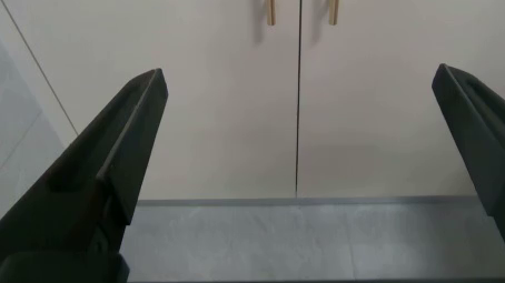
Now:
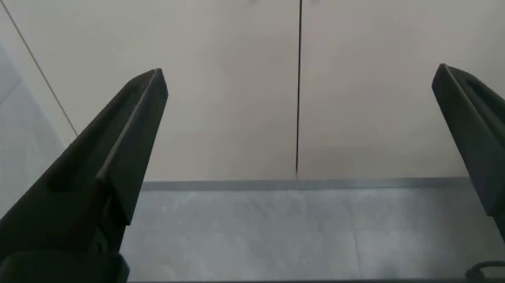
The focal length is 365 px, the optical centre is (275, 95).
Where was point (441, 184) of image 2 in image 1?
[433, 200]
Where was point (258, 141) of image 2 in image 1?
[260, 163]
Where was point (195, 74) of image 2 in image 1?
[202, 105]
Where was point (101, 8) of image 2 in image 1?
[117, 48]
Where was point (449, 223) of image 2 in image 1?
[441, 238]
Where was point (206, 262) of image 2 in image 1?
[210, 275]
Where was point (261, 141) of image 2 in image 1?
[263, 163]
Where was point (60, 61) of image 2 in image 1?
[78, 93]
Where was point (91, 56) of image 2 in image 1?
[107, 89]
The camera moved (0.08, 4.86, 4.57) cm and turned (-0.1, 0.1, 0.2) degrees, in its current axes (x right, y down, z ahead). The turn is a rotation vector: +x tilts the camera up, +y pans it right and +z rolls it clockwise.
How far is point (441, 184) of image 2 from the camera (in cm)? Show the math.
Same point in image 1: (433, 200)
Lens distortion: small
Corrected for the turn = (433, 200) rotated by (0.1, -0.1, -0.2) degrees = (433, 199)
Parallax in y = 199 - 184 = 15 px
Pixels from centre = 199 - 95 = 104 px
Depth = (focal length · move down - pixels from centre · move ahead) / parallax = (365 · 4.86 - 104 · 4.57) / 15 = (1773.9 - 475.28) / 15 = 1298.62 / 15 = 86.6 cm
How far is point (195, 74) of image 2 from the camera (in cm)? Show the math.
Same point in image 1: (202, 105)
Lens distortion: small
Corrected for the turn = (202, 105) rotated by (0.1, -0.1, -0.2) degrees = (201, 105)
Parallax in y = 105 - 74 = 31 px
Pixels from centre = 105 - 95 = 10 px
Depth = (focal length · move down - pixels from centre · move ahead) / parallax = (365 · 4.86 - 10 · 4.57) / 31 = (1773.9 - 45.7) / 31 = 1728.2 / 31 = 55.7 cm
